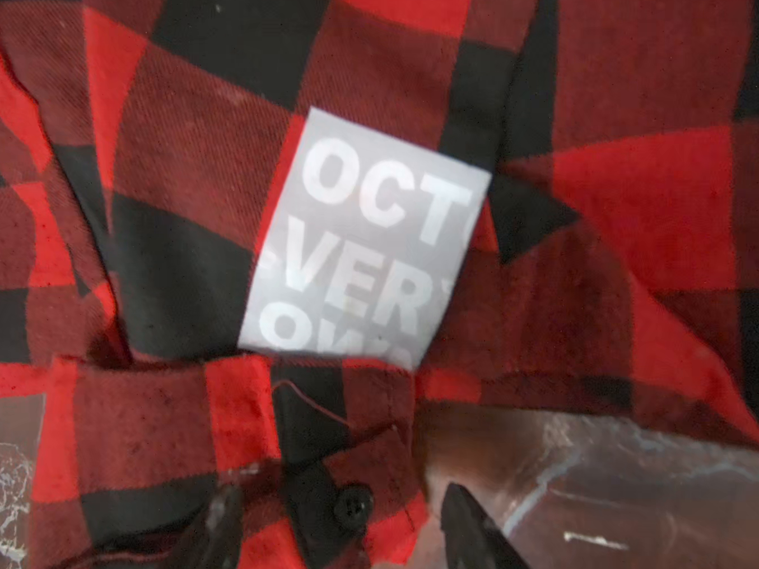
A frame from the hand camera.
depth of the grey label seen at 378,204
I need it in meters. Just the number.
0.099
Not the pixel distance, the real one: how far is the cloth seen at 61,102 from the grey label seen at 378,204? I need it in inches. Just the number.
3.7
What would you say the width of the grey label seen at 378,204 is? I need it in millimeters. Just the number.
51
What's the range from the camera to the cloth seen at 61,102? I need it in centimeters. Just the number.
10.8
